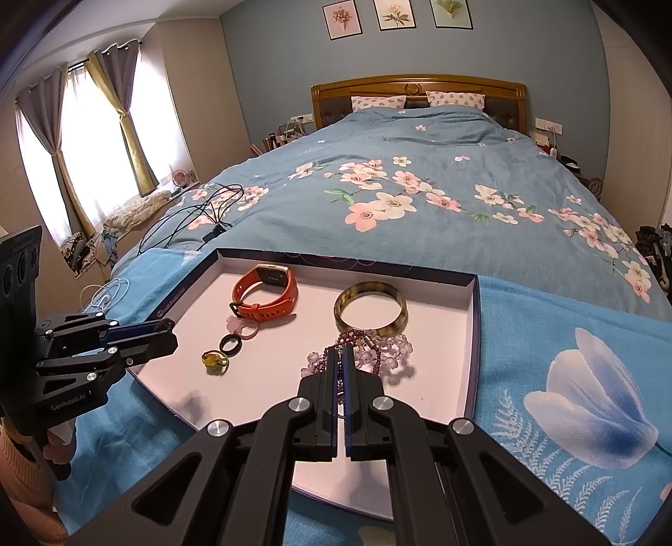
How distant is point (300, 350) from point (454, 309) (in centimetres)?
13.5

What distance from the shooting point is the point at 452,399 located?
0.496 ft

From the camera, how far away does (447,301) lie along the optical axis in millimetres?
211

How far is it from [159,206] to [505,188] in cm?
238.1

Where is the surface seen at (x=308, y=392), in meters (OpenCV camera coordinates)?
(-0.010, 0.037, 0.087)

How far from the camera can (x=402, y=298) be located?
21.7 centimetres

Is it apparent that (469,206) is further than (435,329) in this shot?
Yes

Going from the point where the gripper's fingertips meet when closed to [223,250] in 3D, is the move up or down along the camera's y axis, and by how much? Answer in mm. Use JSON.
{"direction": "up", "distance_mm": 88}

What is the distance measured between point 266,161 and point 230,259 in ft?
3.453

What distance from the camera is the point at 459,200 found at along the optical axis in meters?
0.542

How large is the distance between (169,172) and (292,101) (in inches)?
56.71

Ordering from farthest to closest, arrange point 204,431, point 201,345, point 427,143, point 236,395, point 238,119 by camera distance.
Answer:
point 238,119, point 427,143, point 201,345, point 236,395, point 204,431

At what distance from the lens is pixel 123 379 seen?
0.201m

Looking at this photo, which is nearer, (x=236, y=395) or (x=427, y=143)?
(x=236, y=395)

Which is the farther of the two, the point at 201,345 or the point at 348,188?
the point at 348,188

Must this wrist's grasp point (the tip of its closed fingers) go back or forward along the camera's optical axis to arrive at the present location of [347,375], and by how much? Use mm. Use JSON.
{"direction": "back", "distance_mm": 34}

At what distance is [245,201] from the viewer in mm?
824

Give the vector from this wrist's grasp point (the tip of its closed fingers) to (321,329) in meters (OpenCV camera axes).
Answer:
(-0.014, -0.003, 0.088)

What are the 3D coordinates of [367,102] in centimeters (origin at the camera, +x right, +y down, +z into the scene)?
(23.0, -144.8, 159.3)

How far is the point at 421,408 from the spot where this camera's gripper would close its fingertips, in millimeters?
72

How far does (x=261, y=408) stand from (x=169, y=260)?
33.8 cm

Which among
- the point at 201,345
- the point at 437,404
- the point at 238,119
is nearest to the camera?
the point at 437,404

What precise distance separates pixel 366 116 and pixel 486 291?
1794 millimetres

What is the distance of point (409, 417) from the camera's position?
7.2cm

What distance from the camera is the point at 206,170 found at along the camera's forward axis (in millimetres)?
2114

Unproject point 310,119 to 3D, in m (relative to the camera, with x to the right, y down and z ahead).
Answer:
(-0.258, -1.624, 2.056)

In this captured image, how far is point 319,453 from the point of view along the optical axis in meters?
0.066
